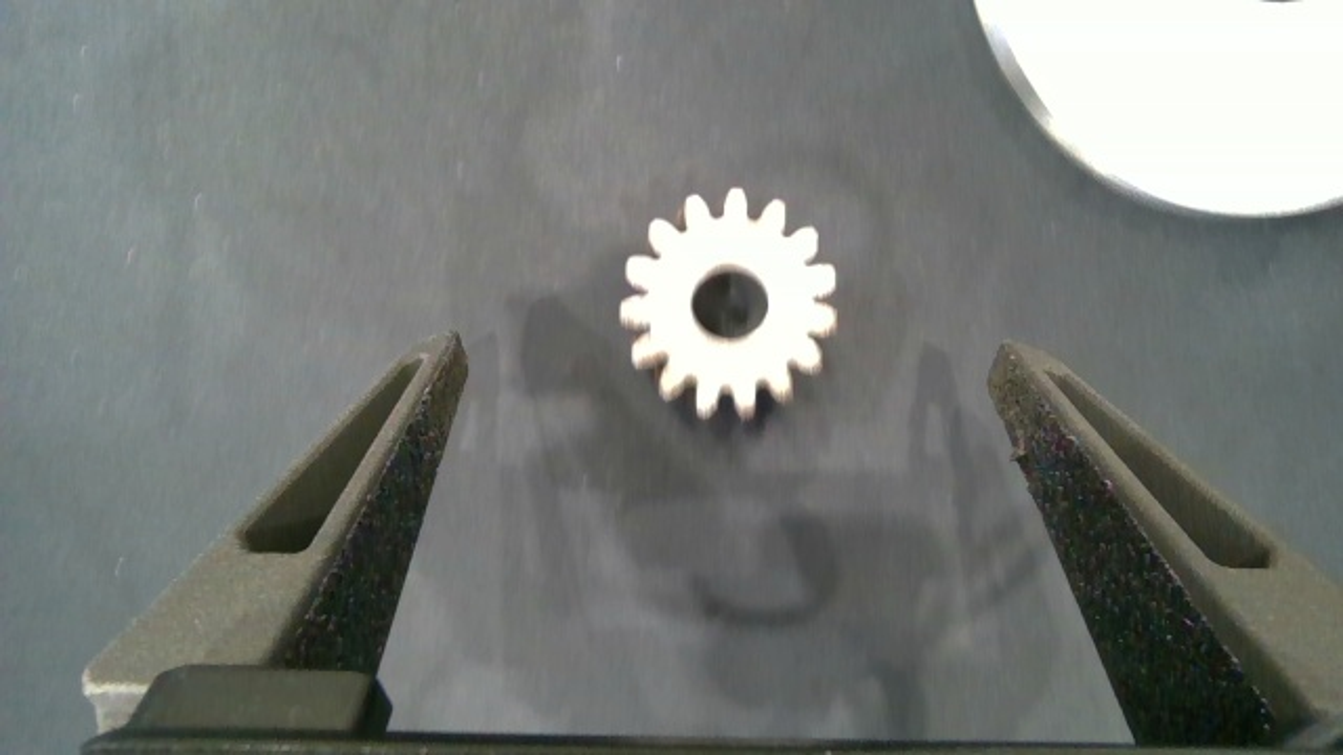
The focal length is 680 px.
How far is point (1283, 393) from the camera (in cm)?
17.0
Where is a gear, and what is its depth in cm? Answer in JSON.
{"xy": [735, 252], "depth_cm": 13.9}
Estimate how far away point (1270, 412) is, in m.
0.170
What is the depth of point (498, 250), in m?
0.152
